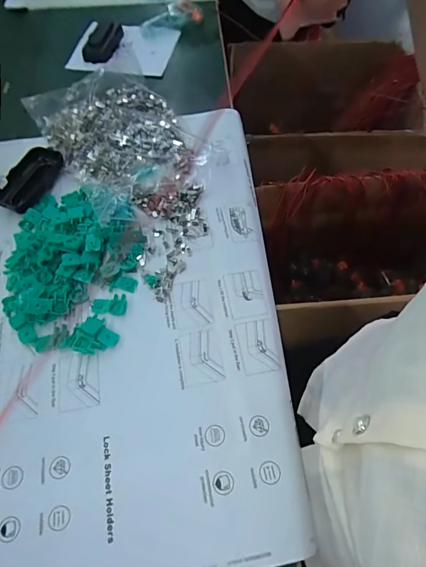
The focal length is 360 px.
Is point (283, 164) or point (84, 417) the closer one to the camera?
point (84, 417)

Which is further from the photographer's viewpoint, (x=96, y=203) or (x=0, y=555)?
(x=96, y=203)

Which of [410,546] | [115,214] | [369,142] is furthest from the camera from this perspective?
[369,142]

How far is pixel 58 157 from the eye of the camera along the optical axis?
0.529 meters

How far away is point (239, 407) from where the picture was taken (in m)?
0.373

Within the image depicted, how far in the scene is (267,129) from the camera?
108.5 cm

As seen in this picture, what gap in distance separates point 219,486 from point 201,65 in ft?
2.127

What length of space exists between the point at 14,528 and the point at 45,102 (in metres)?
0.568

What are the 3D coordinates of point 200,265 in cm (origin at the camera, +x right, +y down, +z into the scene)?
(-1.6, -2.2, 45.3)

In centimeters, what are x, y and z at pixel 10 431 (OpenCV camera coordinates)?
(-20.8, 15.1, 36.9)

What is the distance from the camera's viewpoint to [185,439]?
0.360m

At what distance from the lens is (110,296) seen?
436 millimetres

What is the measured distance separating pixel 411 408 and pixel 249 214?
323 millimetres

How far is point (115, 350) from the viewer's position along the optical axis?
1.325ft

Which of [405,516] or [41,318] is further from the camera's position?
[41,318]

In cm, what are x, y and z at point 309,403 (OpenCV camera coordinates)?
(11.8, 14.7, 44.2)

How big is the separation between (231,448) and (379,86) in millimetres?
918

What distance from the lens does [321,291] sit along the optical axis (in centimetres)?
93.6

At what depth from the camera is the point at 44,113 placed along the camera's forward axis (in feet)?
1.884

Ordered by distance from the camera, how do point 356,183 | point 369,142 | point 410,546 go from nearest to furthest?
point 410,546, point 356,183, point 369,142

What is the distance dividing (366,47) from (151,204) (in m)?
0.774

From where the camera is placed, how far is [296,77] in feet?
3.025

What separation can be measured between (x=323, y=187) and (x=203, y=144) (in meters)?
0.281
